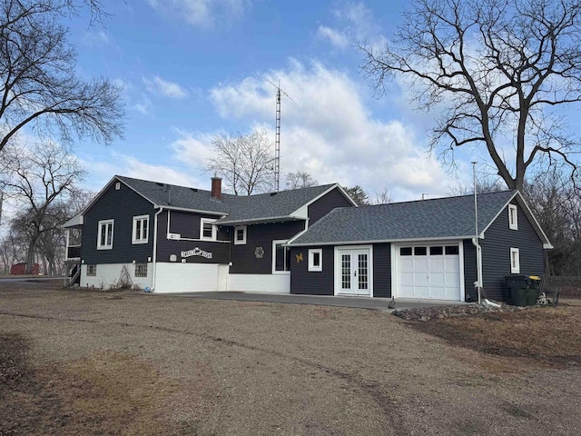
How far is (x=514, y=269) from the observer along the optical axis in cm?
1975

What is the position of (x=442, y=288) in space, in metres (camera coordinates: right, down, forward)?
(5.68, 2.63, 17.67)

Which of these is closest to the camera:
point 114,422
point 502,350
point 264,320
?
point 114,422

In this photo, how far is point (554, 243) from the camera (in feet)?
123

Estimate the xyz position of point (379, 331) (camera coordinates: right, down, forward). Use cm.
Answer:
(202, 260, 1080)

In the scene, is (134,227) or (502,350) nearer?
(502,350)

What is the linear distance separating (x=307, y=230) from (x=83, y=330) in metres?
13.9

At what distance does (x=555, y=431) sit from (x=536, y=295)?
46.6 feet

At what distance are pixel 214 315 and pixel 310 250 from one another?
30.2 feet

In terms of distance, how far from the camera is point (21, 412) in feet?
16.6

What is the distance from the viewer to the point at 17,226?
171 feet

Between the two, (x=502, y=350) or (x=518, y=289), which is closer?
(x=502, y=350)

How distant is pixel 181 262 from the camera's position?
23984mm

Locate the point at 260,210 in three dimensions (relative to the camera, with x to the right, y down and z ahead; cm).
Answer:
(-163, -41, 2538)

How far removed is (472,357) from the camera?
857 cm

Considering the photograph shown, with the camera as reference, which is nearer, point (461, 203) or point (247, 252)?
point (461, 203)

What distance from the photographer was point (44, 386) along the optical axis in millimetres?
6078

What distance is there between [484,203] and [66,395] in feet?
57.3

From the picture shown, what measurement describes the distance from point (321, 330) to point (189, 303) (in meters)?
6.95

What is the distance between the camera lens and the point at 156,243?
23.0m

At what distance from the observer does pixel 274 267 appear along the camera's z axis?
23719 mm

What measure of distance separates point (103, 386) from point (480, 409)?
4628 mm

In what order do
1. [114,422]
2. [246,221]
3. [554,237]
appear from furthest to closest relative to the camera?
[554,237] > [246,221] > [114,422]
